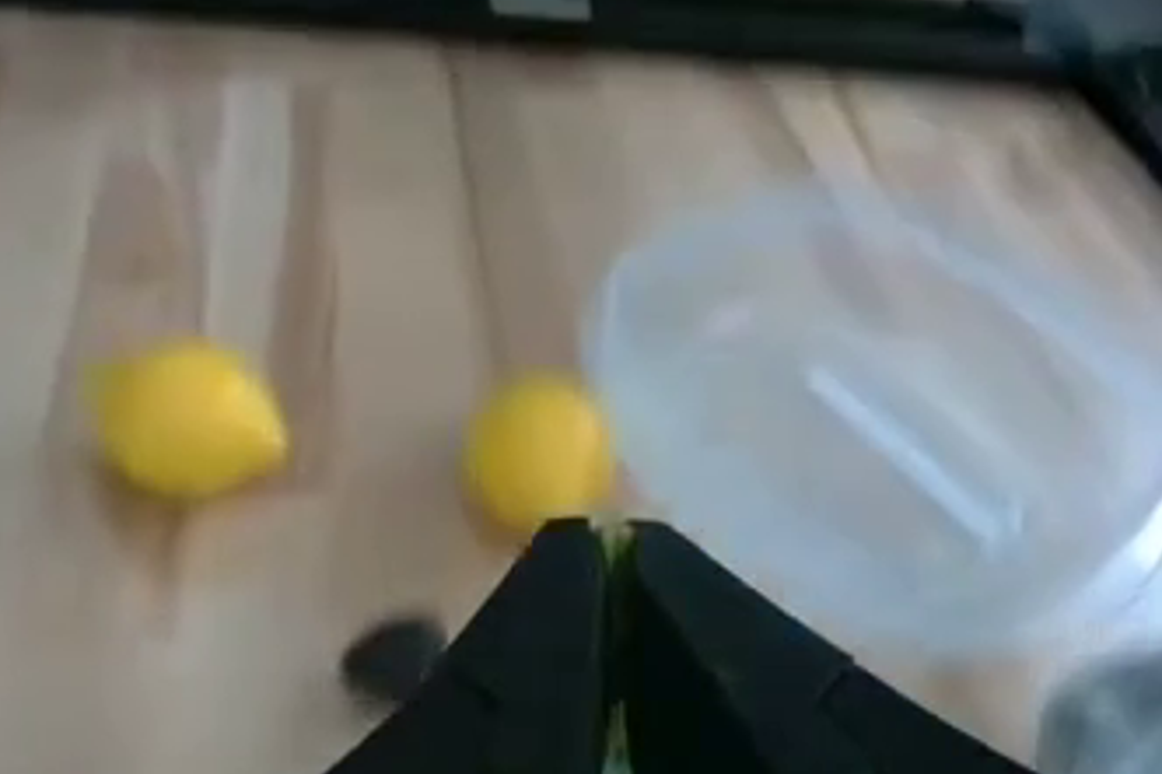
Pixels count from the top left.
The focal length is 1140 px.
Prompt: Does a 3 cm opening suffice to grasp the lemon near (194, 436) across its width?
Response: No.

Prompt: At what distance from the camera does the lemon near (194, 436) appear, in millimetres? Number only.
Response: 305

